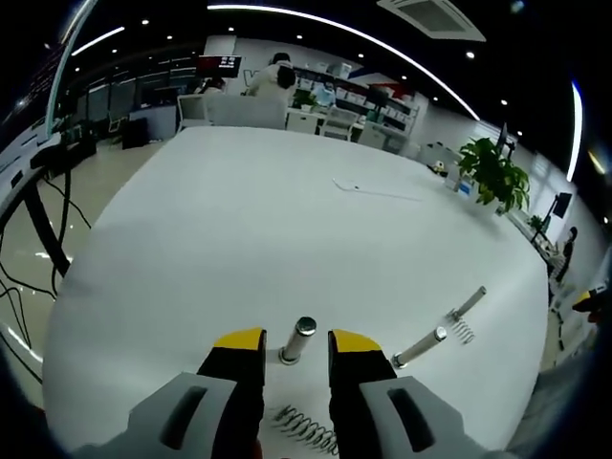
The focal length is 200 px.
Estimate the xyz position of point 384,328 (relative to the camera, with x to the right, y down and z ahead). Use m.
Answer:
(0.083, 0.089, 0.174)

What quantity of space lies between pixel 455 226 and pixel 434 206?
98mm

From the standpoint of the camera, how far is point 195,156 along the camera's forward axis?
42.2 centimetres

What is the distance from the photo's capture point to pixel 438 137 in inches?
187.31

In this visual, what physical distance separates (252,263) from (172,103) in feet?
17.615

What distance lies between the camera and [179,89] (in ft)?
10.811

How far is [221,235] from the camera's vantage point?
23.0cm

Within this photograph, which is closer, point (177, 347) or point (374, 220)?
point (177, 347)

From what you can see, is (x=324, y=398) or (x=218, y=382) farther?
(x=324, y=398)

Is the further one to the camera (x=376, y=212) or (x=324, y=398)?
(x=376, y=212)

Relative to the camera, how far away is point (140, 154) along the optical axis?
97.94 inches

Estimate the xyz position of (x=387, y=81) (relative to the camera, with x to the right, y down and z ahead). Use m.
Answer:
(2.605, -4.704, 4.259)

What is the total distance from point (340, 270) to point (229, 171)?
298 millimetres

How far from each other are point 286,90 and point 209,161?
79.10 inches

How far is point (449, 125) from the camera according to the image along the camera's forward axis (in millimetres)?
4281

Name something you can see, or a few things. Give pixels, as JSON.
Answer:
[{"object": "spring", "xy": [306, 428]}]

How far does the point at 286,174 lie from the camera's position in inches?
16.21

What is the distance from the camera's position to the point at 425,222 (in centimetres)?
38.9
